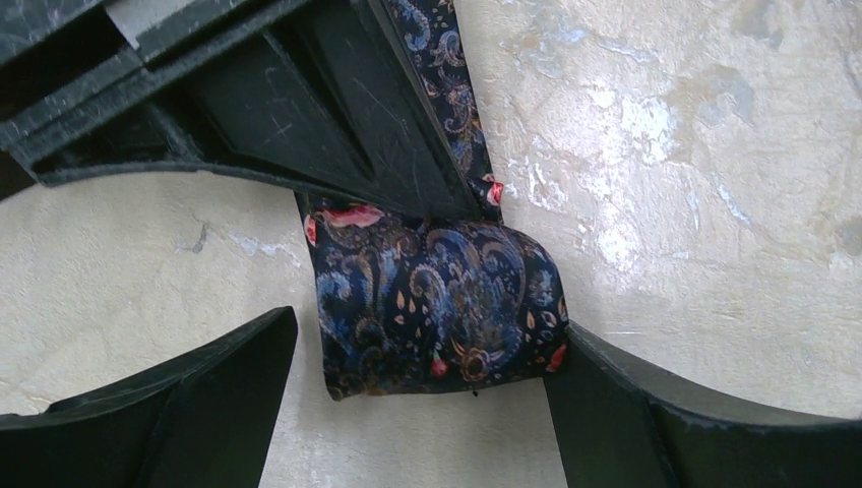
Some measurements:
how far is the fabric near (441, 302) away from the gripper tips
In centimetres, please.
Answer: It's 3.7cm.
